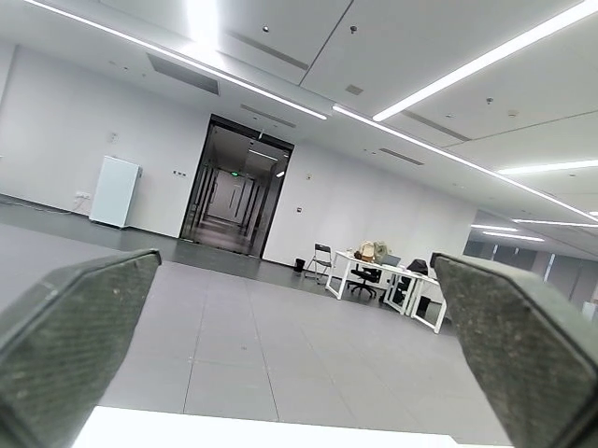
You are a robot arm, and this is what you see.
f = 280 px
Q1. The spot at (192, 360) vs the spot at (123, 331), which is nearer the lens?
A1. the spot at (123, 331)

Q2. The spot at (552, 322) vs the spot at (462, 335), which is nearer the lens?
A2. the spot at (552, 322)

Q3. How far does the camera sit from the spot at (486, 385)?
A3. approx. 69 millimeters

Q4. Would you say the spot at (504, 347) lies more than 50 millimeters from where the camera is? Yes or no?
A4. yes

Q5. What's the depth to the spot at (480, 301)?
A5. approx. 71 millimeters

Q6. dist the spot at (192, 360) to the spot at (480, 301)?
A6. approx. 2075 millimeters

